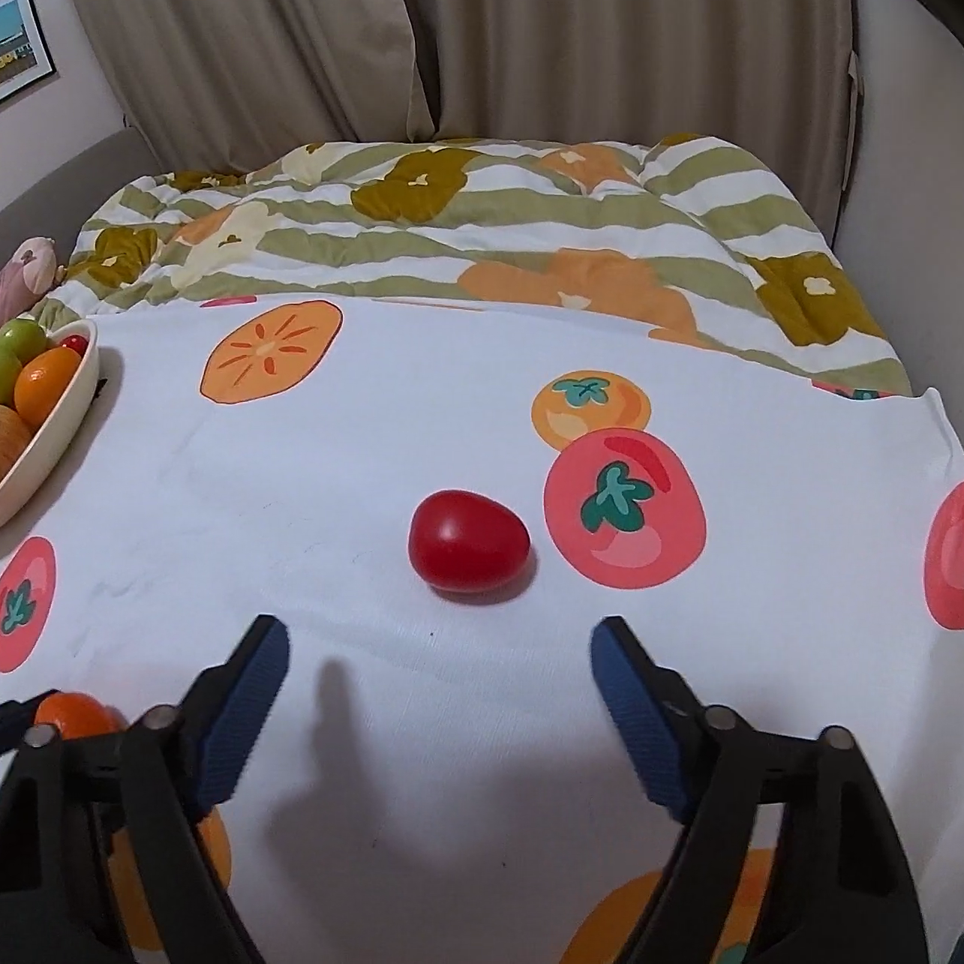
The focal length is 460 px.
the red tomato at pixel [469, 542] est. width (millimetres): 35
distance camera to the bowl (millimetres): 199
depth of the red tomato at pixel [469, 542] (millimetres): 128
